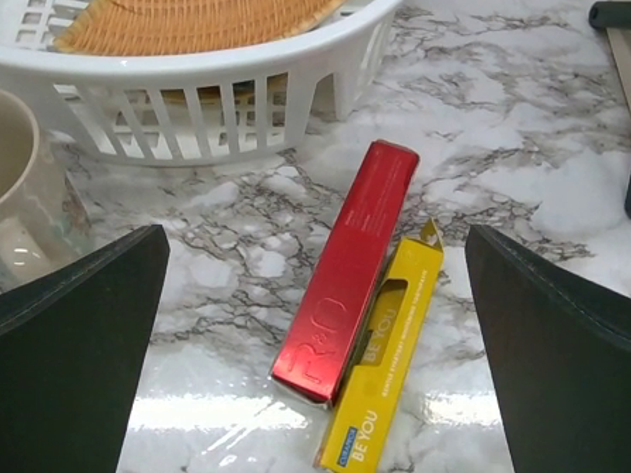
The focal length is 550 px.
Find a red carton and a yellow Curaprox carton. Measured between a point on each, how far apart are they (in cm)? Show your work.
Red carton: at (325, 331), depth ≈ 35.1 cm
Yellow Curaprox carton: at (366, 408), depth ≈ 33.8 cm
Gap in the image plane ≈ 5.1 cm
Depth gap = 35.1 − 33.8 = 1.3 cm
Total distance = √(gap in the image plane² + depth gap²) = √(5.1² + 1.3²) = 5.3 cm
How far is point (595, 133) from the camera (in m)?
0.501
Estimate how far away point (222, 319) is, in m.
0.396
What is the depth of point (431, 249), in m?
0.391
